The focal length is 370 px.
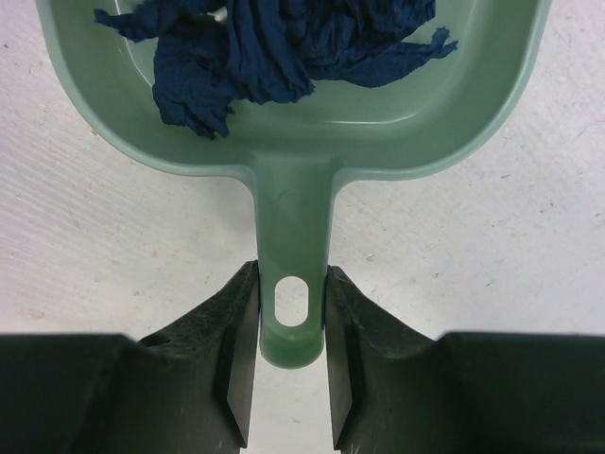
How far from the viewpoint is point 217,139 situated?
132mm

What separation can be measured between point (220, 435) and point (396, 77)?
0.387 ft

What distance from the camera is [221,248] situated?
0.595 ft

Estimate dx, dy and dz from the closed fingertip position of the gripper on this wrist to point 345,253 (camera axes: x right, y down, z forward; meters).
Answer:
(0.026, -0.004, 0.044)

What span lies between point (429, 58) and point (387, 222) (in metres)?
0.082

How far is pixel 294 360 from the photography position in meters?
0.142

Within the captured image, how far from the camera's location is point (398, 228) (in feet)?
0.623

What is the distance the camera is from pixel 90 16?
0.111 meters

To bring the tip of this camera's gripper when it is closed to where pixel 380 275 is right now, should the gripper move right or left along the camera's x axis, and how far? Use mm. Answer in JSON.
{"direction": "right", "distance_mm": 47}

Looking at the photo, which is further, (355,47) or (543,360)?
(355,47)

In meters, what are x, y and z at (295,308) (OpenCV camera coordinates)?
(-0.003, 0.048, 0.216)

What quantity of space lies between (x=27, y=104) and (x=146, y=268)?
8.3cm

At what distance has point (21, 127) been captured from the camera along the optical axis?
140 mm

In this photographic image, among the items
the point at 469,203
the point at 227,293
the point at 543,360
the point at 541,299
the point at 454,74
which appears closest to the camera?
the point at 543,360

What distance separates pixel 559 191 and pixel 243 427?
0.192 meters

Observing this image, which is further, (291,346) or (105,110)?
(291,346)

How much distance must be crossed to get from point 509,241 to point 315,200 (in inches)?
5.49

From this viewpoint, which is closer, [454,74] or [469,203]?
[454,74]

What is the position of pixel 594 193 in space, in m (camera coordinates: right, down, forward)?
(0.157, -0.017, 0.196)

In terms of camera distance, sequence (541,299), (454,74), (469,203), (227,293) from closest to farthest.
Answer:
(227,293) → (454,74) → (469,203) → (541,299)

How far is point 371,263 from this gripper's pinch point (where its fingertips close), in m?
0.065

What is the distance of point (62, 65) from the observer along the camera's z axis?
10.2 centimetres

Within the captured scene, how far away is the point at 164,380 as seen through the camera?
4.7 cm

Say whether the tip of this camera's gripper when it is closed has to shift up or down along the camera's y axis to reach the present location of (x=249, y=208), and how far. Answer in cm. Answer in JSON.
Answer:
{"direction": "up", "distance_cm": 2.7}

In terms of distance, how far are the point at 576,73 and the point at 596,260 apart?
0.411ft

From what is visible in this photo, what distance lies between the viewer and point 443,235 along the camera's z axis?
19.6 centimetres

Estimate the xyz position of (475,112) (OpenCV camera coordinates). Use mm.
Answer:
(57, -37, 121)
